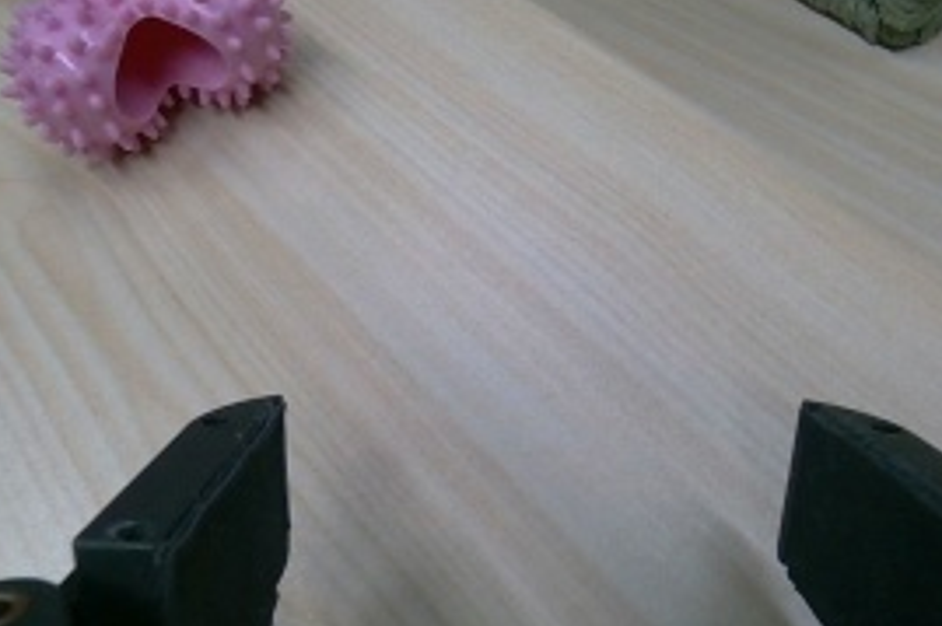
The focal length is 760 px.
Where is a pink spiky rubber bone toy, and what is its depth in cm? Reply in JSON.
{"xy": [131, 36], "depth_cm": 15.1}
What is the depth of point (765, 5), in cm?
17.1
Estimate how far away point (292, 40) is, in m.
0.181
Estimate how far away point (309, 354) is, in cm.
14.0
